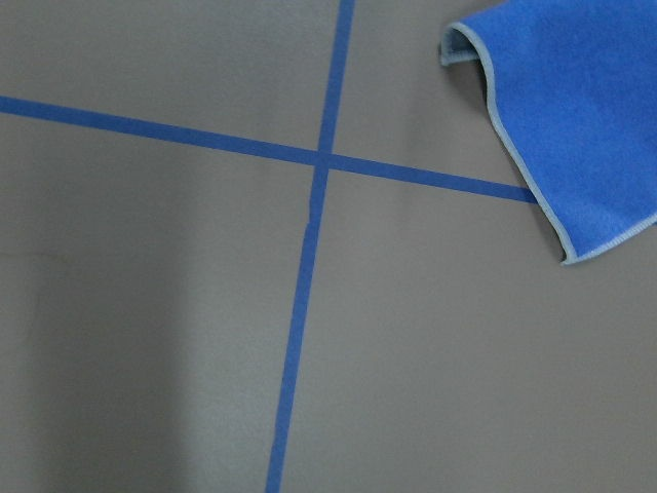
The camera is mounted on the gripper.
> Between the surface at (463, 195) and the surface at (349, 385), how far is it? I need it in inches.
6.2 inches
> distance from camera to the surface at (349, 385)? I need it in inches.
13.3 inches
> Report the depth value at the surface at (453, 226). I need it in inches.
13.3 inches
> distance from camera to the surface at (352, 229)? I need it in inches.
12.9 inches
